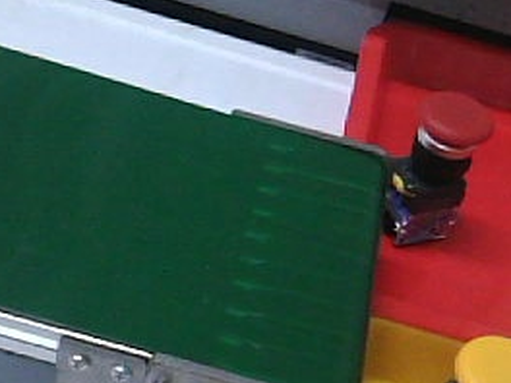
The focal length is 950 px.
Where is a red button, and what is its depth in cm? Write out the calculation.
Pixel: (453, 118)
Edge pixels: (425, 105), (489, 137)
Size in pixels = sqrt((489 - 425)^2 + (137 - 105)^2) = 72 px
Actual size: about 3.4 cm
Depth = focal length * actual size / size in pixels = 950 * 3.4 / 72 = 44.9 cm
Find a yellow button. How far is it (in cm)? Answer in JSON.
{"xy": [506, 380], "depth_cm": 35.3}
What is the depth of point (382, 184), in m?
0.43
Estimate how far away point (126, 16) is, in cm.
60.5
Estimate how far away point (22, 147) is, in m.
0.40
